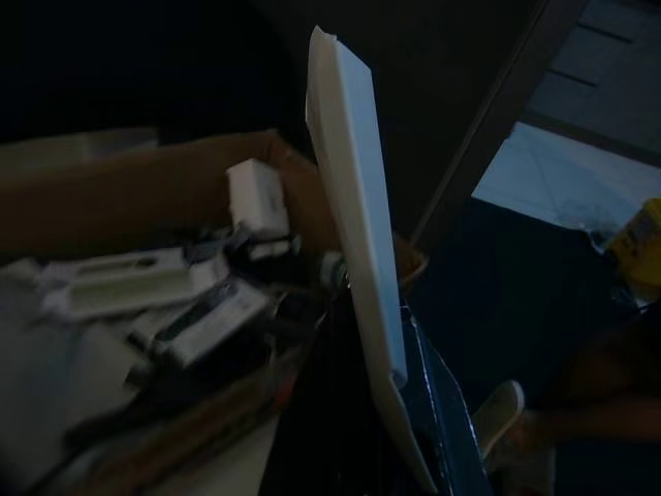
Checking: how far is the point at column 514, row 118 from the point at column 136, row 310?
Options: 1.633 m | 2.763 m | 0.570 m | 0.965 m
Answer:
0.570 m
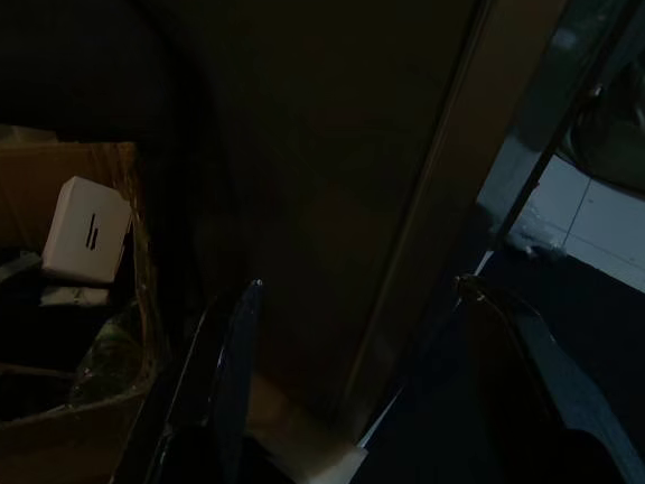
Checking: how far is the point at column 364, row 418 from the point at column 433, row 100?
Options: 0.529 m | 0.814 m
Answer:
0.529 m
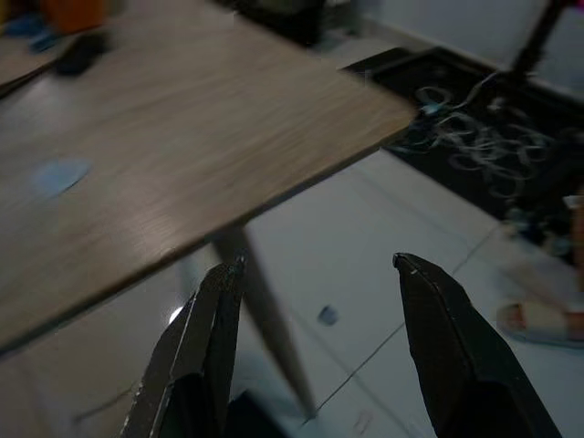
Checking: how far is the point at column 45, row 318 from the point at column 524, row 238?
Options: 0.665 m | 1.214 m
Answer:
1.214 m
